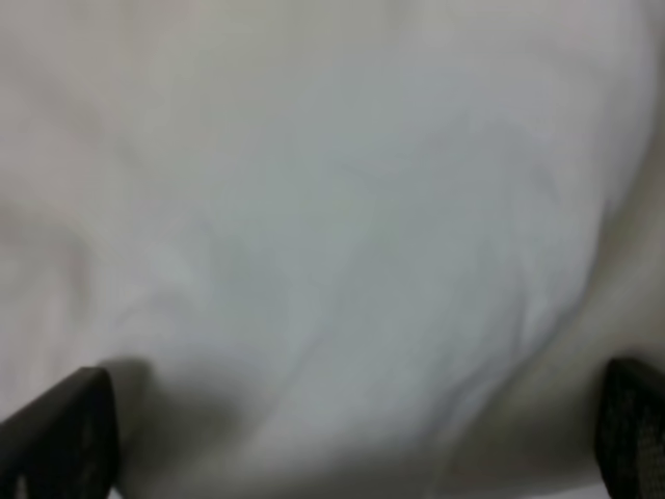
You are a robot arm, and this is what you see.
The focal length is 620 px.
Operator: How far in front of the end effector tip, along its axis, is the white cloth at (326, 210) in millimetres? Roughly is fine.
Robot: 18 mm
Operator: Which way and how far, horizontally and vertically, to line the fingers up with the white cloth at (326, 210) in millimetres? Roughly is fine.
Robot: 5 mm to the left, 35 mm up
